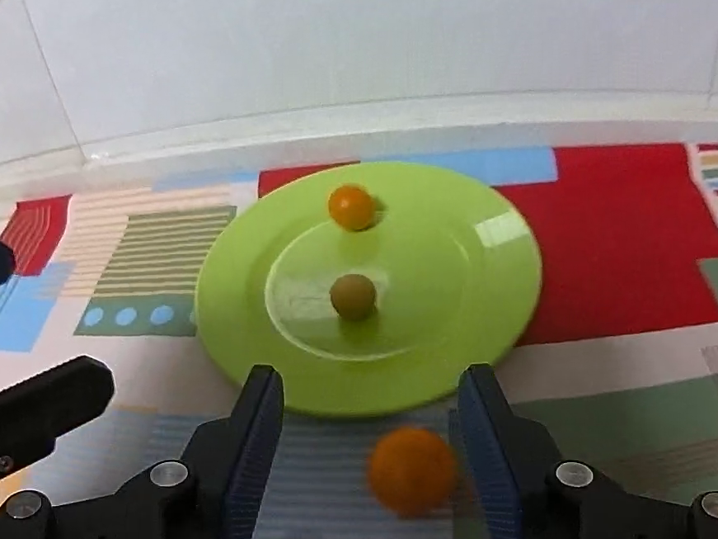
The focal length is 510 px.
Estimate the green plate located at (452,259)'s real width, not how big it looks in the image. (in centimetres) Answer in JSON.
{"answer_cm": 21.2}

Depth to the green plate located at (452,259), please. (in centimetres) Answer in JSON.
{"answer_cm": 32.4}

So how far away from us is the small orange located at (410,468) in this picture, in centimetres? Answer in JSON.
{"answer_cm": 19.8}

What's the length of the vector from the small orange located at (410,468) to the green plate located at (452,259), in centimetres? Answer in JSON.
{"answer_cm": 15.5}

